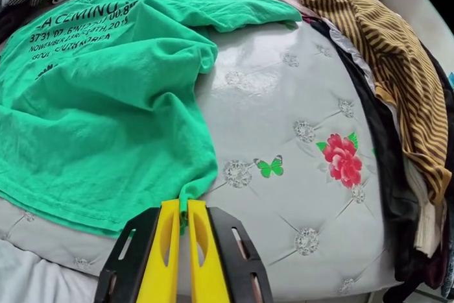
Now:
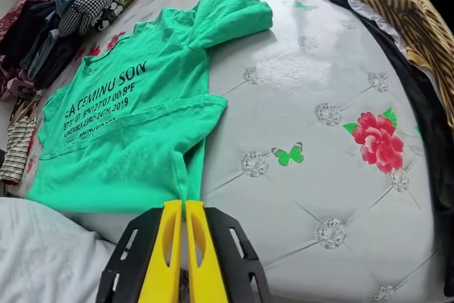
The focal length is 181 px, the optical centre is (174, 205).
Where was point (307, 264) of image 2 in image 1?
[288, 270]
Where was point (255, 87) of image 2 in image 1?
[237, 93]
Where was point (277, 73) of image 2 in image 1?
[259, 83]
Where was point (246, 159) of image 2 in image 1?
[228, 167]
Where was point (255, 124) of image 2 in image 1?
[237, 131]
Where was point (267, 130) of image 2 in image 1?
[249, 140]
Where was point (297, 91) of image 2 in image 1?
[278, 105]
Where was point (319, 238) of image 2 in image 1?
[297, 246]
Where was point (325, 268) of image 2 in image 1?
[302, 272]
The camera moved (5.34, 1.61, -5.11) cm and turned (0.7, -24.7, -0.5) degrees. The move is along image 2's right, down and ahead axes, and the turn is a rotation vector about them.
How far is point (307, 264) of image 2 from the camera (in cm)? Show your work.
Same point in image 1: (288, 270)
Lens distortion: too large to triangulate
Depth ≈ 16.1 cm
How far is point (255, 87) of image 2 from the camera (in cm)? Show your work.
Same point in image 1: (237, 93)
Lens distortion: too large to triangulate
Depth ≈ 20.6 cm
